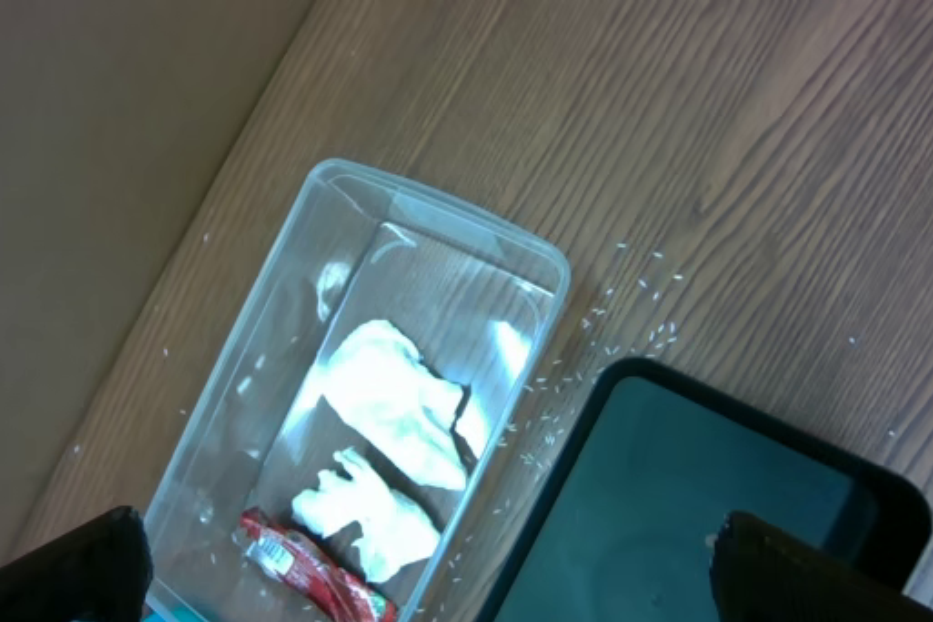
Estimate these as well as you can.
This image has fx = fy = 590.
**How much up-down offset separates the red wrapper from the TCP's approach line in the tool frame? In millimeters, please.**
down 267 mm

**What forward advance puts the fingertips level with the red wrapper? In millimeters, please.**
roughly 256 mm

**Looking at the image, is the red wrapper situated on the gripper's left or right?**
left

